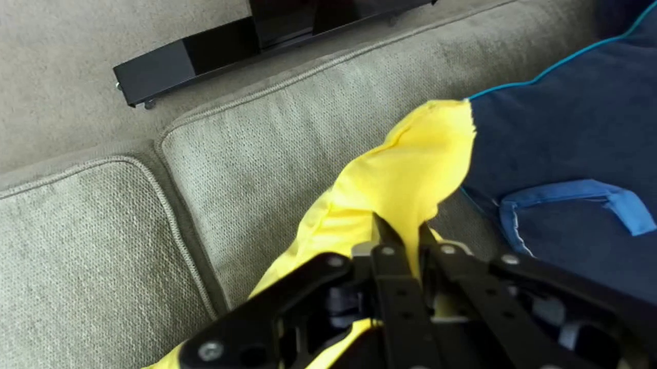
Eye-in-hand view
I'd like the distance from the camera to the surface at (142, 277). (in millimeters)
Approximately 376 mm.
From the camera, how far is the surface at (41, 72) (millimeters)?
Looks like 778 mm.
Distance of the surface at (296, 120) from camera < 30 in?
Yes.
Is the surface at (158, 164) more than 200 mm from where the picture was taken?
Yes.
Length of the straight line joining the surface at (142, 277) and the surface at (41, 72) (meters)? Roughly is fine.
About 0.66 m.
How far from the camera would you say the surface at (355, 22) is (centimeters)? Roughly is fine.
That's 70 cm.
